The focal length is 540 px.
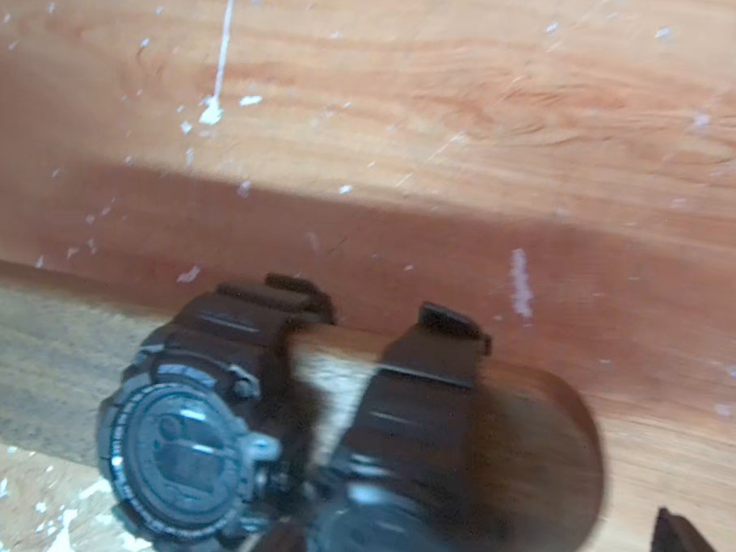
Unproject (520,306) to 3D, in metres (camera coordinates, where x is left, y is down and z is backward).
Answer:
(-0.066, 0.012, -0.225)

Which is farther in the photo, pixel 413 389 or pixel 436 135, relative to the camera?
pixel 436 135

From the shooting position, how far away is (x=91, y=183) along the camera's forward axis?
12.02 inches

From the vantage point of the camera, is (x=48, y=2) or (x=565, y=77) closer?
(x=565, y=77)

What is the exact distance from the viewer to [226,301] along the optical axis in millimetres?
169

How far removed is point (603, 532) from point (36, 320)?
0.206 meters

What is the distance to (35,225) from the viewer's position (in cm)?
31.2

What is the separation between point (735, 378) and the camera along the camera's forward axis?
0.192 meters

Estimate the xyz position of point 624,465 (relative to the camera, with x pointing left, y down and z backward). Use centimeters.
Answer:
(-10.2, 7.0, -20.2)

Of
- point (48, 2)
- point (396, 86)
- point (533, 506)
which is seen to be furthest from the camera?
point (48, 2)

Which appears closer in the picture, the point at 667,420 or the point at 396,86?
the point at 667,420

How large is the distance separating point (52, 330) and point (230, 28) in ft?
0.571

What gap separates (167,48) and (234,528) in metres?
0.241

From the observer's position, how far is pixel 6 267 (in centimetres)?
20.8

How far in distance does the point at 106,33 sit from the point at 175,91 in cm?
5.7

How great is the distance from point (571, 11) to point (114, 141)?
23.7cm

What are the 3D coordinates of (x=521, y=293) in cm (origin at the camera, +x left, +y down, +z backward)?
(-6.7, 0.7, -22.6)

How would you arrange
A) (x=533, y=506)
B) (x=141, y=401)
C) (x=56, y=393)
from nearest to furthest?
1. (x=533, y=506)
2. (x=141, y=401)
3. (x=56, y=393)

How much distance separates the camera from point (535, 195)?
0.755 ft

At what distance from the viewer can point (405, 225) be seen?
9.76 inches

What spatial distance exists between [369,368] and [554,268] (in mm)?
108

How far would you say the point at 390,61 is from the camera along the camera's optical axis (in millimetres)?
264

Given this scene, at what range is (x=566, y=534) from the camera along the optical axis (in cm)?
13.5
